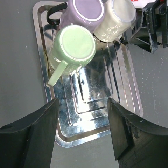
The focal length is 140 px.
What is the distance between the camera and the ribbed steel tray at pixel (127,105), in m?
0.388
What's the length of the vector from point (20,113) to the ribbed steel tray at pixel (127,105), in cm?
27.8
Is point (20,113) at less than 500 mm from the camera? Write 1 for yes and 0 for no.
1
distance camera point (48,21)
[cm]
31.5
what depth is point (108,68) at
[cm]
38.1
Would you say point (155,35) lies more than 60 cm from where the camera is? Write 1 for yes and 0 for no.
0
